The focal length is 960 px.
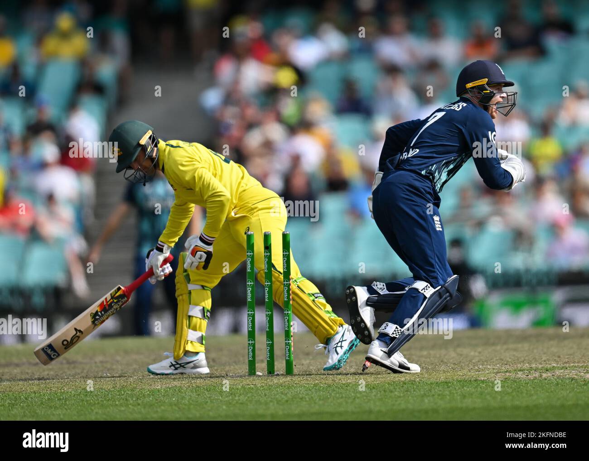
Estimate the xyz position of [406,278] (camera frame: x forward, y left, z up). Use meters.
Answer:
(6.87, -0.80, -0.35)

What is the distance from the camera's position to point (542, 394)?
5676 millimetres

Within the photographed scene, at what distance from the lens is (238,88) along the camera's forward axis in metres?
16.0

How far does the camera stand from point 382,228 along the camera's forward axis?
271 inches

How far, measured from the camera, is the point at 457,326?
12.3 m

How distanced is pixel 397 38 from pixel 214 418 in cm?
1242

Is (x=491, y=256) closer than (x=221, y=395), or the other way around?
(x=221, y=395)

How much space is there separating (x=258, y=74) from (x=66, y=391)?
1053 centimetres

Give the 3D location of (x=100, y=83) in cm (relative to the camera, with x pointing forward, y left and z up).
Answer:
(1705, 345, 261)

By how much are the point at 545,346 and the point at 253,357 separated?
9.77ft

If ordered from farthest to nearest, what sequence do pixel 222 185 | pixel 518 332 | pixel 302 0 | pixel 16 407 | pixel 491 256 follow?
pixel 302 0
pixel 491 256
pixel 518 332
pixel 222 185
pixel 16 407

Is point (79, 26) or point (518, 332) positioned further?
point (79, 26)

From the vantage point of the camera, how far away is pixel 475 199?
45.0 feet

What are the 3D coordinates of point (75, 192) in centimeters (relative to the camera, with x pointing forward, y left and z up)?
(1492, 340, 59)

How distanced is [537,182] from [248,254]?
8.09 m

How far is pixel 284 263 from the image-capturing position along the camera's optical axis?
685cm

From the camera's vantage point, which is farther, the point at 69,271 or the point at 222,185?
the point at 69,271

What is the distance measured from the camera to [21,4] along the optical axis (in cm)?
1955

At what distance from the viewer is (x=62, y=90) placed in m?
17.3

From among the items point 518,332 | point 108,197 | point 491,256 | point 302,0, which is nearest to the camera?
point 518,332

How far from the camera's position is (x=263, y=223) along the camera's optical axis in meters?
7.21

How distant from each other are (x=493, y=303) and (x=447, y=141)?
19.4 ft
